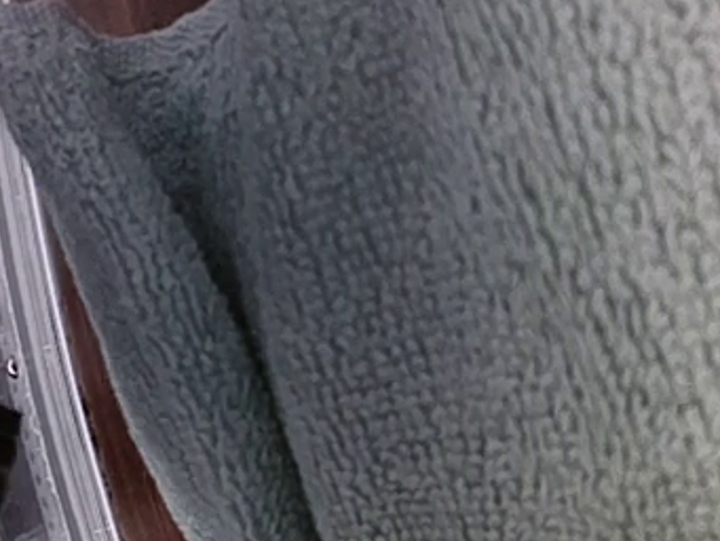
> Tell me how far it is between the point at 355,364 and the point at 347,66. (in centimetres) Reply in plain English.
2.8 centimeters
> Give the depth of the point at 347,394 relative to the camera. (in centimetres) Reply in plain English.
I'd say 7.0 centimeters.
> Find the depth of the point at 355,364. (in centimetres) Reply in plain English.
Roughly 6.9 centimeters.
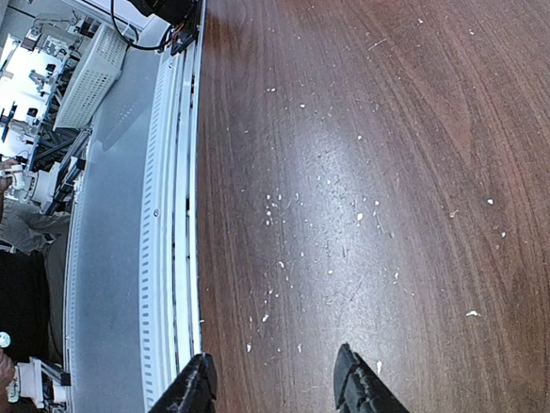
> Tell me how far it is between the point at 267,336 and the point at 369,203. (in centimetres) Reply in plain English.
13.3 centimeters
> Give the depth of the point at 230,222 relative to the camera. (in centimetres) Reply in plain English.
I'd say 30.9 centimeters.
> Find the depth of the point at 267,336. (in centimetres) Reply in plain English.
Roughly 24.7 centimeters.
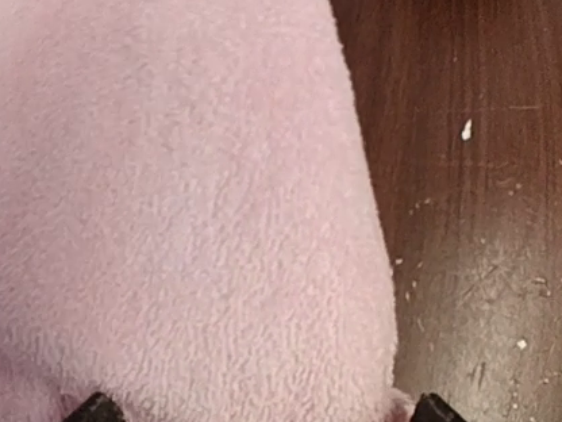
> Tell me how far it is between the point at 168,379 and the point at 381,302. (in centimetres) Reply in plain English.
5.2 centimeters
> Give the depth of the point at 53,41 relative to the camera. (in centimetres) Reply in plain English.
I'd say 12.9 centimeters.
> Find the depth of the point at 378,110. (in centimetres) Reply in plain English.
Roughly 15.6 centimeters.
